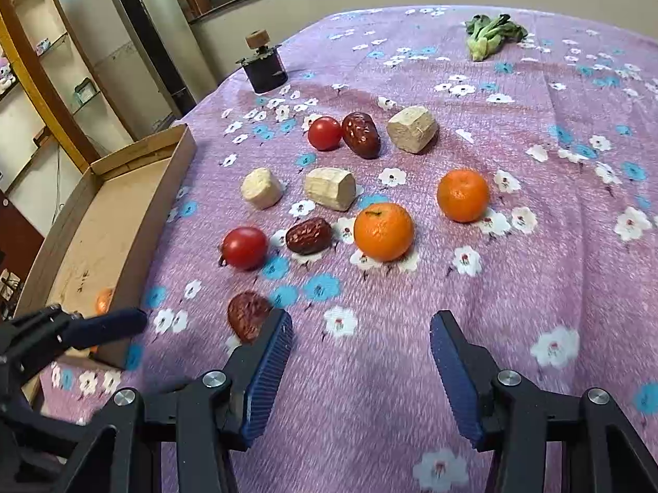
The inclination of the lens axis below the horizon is 49 degrees.
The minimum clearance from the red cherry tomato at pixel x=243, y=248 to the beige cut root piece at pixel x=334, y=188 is 43 mm.
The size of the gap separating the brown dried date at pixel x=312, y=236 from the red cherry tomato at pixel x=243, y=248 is 16 mm.
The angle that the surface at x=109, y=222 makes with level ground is 6 degrees.
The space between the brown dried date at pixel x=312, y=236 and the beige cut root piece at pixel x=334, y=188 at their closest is 18 mm.
